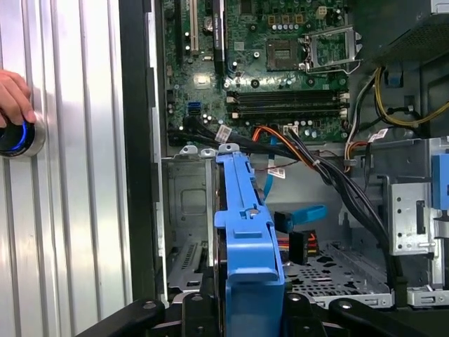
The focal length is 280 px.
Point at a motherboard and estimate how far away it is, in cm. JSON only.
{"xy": [240, 56], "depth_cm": 37.3}
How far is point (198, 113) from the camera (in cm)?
36.8
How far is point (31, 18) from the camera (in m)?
0.391
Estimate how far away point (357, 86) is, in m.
0.383
